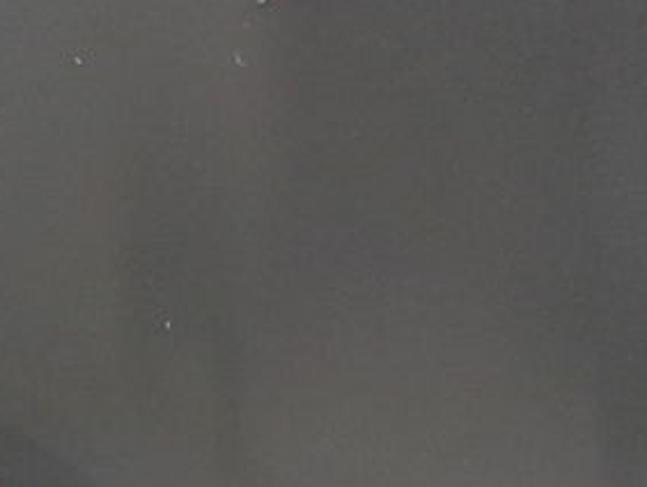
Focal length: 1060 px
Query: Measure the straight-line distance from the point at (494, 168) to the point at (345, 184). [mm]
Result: 40
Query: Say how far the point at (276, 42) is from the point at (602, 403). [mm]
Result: 126
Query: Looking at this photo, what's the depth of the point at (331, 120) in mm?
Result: 280
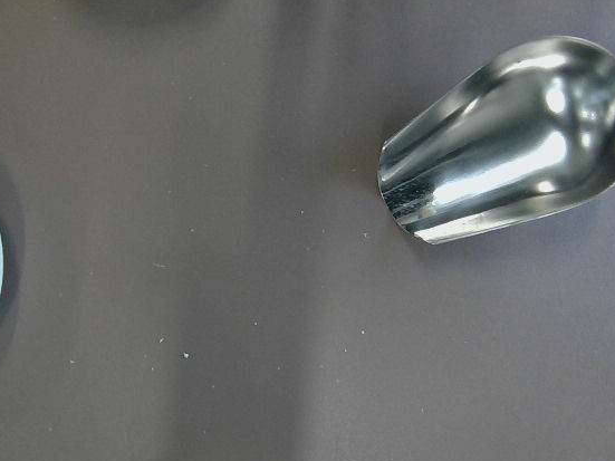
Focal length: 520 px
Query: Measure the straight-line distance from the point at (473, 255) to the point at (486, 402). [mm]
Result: 93
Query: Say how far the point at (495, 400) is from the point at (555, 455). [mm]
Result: 50
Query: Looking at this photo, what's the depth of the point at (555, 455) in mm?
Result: 322
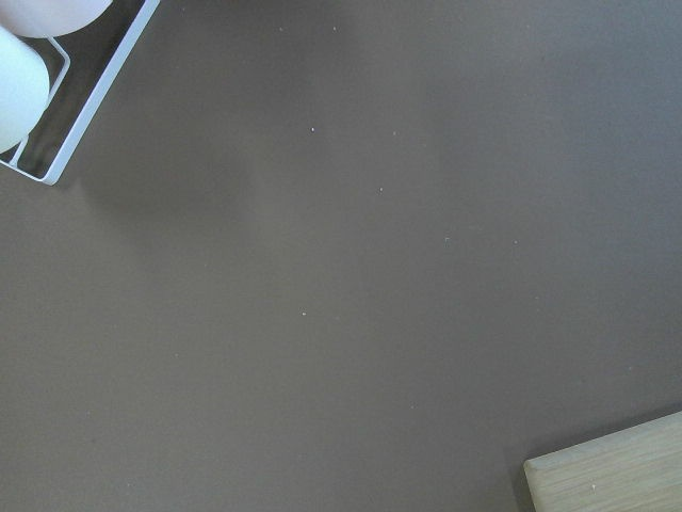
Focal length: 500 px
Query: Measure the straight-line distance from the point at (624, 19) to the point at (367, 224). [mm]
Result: 254
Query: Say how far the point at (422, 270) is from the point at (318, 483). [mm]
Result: 168
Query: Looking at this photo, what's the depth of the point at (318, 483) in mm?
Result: 348
